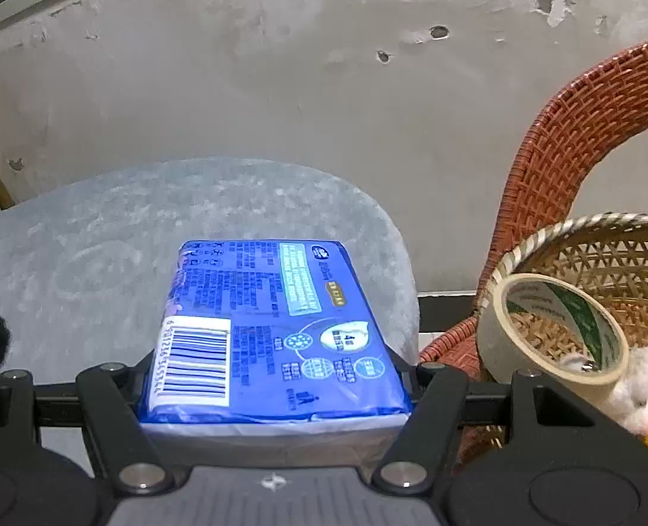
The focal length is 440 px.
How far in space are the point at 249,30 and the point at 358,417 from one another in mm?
860

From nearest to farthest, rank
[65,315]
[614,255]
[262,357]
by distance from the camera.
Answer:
[262,357]
[65,315]
[614,255]

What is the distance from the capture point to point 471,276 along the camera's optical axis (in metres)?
0.984

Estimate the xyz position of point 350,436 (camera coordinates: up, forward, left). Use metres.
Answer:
(-0.035, 0.086, -0.006)

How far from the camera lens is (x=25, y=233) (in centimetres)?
42.7

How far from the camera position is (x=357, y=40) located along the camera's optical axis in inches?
30.18

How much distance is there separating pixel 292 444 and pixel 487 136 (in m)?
0.856

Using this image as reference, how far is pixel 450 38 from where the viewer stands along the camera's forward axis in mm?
737

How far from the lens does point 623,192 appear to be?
32.27 inches

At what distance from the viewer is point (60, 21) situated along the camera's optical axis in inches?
31.00

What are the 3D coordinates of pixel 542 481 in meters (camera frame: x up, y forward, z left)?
(-0.032, 0.054, -0.033)

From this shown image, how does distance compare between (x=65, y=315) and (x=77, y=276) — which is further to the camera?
(x=77, y=276)

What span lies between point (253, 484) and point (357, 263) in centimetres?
23.9

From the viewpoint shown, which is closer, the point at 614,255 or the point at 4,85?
the point at 614,255

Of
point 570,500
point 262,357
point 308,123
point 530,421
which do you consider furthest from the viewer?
point 308,123

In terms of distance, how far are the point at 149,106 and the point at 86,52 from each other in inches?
8.44

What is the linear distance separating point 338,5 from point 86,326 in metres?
0.733

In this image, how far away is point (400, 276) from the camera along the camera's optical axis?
26.9 cm

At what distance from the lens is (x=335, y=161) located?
895 millimetres

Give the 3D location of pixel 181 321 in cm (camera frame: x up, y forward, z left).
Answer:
(-1.5, 10.9, 3.6)

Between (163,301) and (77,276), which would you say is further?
(77,276)

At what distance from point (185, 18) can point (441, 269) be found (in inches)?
30.60

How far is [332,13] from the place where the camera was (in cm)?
74.5
